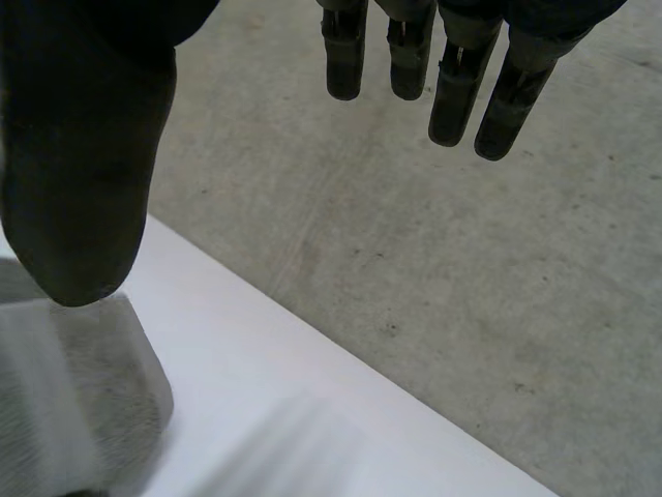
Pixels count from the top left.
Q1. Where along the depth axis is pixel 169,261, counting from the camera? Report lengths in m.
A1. 0.661 meters.

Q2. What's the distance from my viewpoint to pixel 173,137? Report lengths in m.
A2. 0.780 meters.

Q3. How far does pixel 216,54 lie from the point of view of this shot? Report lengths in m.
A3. 0.736 meters.

